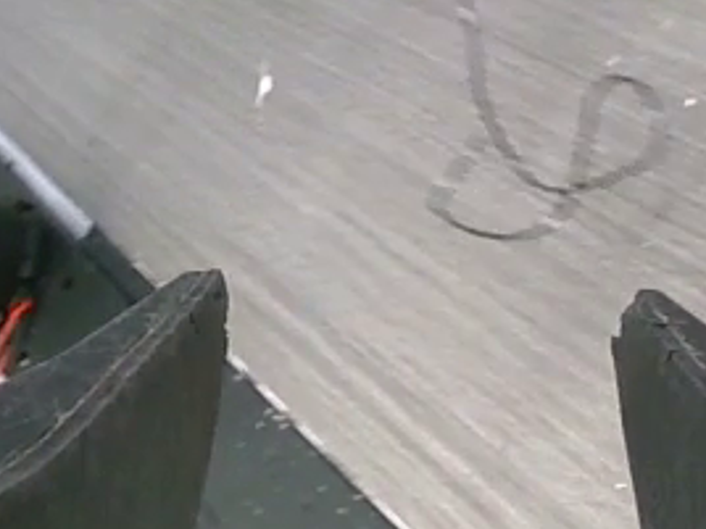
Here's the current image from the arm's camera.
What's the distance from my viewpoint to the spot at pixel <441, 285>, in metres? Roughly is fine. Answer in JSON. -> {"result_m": 0.37}
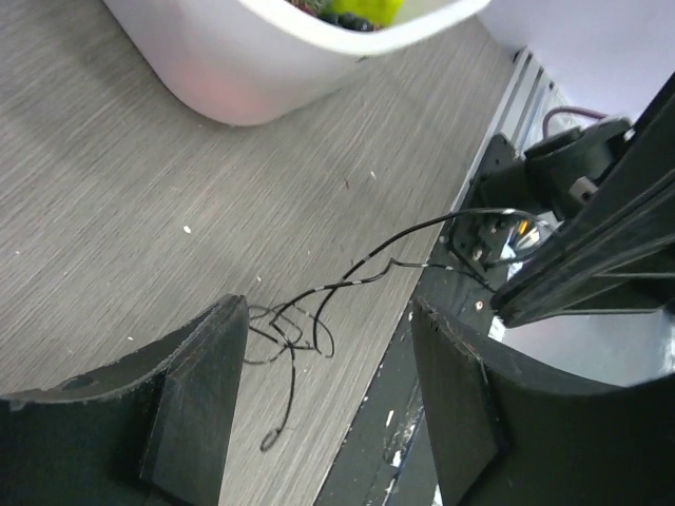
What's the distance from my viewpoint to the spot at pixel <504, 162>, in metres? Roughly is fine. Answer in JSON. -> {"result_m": 0.51}
